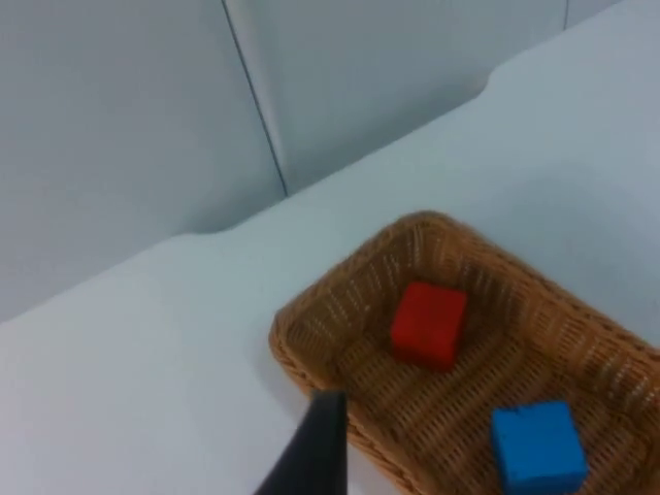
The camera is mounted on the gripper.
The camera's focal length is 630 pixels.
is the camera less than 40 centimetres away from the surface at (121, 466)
Nope.
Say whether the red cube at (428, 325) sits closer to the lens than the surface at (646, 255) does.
Yep.
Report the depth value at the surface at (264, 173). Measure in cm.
Relative to the camera, the surface at (264, 173) sits at a depth of 68.0 centimetres.
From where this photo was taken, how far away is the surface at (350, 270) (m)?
The range from the camera to the surface at (350, 270) is 0.523 metres.
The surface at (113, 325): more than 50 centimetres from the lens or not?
Yep.
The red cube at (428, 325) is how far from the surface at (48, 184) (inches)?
The Euclidean distance from the surface at (48, 184) to the red cube at (428, 325) measures 13.7 inches.
